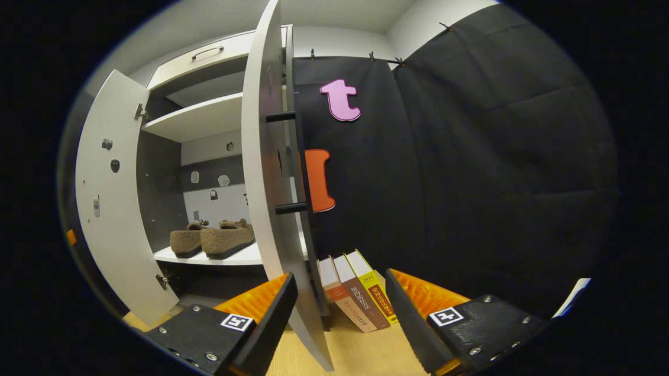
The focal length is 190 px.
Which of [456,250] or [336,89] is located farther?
[336,89]

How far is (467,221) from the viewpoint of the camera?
26.92 inches

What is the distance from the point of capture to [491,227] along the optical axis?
575 millimetres

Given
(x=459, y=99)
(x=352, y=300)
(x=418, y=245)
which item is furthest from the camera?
(x=418, y=245)

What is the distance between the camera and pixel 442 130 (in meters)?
0.791

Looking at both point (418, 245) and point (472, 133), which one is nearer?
point (472, 133)

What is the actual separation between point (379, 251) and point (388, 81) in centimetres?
110.0

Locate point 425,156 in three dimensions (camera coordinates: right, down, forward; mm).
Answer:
(482, -186, 907)

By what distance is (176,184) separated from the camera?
55.2cm

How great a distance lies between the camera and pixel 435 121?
0.823m

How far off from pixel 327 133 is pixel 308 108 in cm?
18.3

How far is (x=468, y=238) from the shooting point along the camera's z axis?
669 millimetres

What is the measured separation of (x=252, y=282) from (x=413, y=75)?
4.868 feet

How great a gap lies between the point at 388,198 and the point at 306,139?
0.496 m

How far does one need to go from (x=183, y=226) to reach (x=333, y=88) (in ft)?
3.334

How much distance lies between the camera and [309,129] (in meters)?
0.842

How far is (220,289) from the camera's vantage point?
48.5cm

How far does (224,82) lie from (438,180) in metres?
1.063

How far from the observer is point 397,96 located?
3.054 ft

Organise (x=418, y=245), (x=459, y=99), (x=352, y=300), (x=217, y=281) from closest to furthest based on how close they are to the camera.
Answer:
(x=352, y=300), (x=217, y=281), (x=459, y=99), (x=418, y=245)

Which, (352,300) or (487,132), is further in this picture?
(487,132)

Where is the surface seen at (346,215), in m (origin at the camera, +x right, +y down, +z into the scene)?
(0.054, 0.142, 0.843)

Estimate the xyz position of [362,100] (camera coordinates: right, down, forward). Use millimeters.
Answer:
(148, -532, 897)
